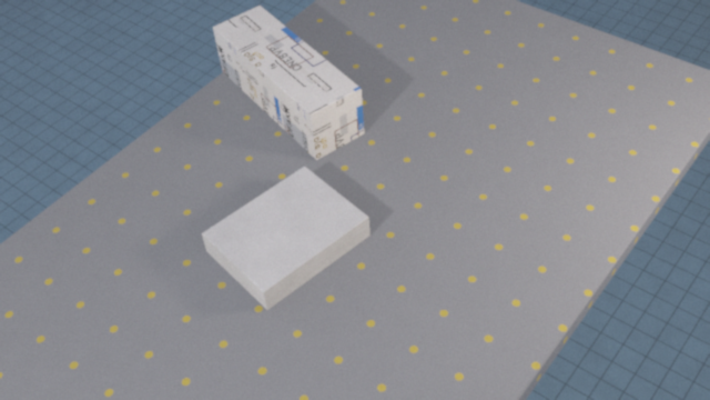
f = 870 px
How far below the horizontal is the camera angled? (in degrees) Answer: 47
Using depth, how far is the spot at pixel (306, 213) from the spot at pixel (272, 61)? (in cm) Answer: 24
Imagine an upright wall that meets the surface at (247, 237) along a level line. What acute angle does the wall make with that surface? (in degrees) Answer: 90
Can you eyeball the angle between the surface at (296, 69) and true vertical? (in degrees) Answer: 90
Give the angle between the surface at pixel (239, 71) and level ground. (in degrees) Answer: 90
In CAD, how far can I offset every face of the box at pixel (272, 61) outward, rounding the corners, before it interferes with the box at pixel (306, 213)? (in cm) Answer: 4
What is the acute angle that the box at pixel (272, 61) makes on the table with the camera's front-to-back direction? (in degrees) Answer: 33
